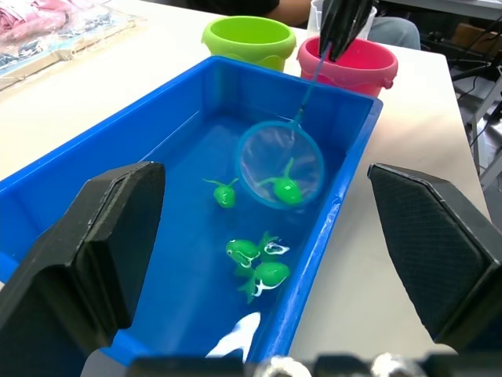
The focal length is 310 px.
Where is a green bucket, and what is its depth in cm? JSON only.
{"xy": [271, 45], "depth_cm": 33.9}
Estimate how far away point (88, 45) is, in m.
0.512
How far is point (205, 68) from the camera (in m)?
0.324
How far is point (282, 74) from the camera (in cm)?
30.8
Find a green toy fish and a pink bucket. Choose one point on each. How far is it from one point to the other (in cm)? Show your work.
Green toy fish: at (286, 188), depth ≈ 24.8 cm
Pink bucket: at (365, 70), depth ≈ 29.9 cm
Offset in the image plane ≈ 14.3 cm
Depth offset = 29.9 - 24.8 = 5.1 cm
Total distance = √(offset in the image plane² + depth offset²) = √(14.3² + 5.1²) = 15.2 cm
